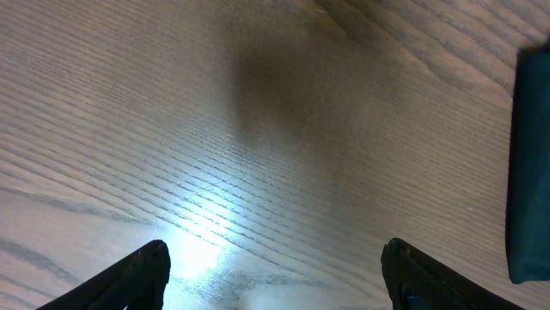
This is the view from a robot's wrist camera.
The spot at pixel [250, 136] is 0.0 in above the table.
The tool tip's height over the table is 4.6 in.
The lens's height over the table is 8.2 in.
